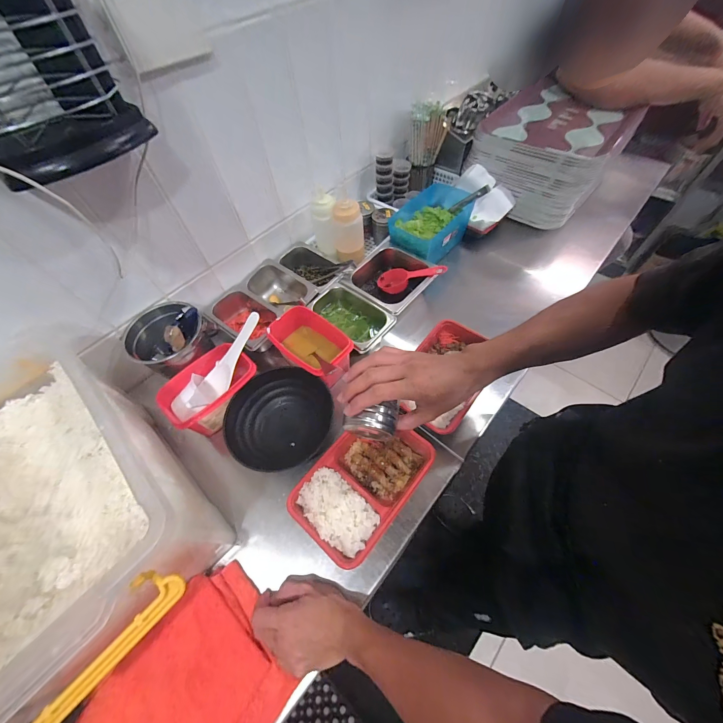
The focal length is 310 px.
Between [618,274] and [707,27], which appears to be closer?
[707,27]

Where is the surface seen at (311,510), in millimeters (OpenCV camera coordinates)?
(-76, 226, 464)

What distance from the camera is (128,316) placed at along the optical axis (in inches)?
22.10

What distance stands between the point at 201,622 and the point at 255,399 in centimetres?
31.7

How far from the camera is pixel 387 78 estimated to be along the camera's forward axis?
98.9 centimetres

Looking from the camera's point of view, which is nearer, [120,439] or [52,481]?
[120,439]

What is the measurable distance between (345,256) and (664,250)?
6.054 ft

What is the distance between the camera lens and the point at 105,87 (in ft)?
1.124

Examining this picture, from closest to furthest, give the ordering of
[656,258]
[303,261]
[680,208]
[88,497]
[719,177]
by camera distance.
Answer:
1. [88,497]
2. [303,261]
3. [719,177]
4. [680,208]
5. [656,258]

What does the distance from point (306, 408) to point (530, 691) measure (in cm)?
44.8

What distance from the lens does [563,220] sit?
2.601 ft

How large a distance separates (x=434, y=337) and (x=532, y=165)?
0.495 meters

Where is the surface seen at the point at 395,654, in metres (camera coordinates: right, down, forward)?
(0.036, 0.305, 0.318)

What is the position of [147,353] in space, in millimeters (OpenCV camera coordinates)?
(-391, -15, 559)

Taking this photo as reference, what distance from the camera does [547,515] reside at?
40.1 cm

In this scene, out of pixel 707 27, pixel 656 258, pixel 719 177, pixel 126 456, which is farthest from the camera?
pixel 656 258

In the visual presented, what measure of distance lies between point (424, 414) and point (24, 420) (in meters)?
0.586

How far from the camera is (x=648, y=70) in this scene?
0.809 meters

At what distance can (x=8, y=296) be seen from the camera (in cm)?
42.6

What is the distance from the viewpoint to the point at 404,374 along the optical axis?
1.131 ft

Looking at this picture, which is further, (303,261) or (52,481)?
(303,261)

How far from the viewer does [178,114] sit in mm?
466

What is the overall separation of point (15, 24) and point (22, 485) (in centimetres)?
54.1
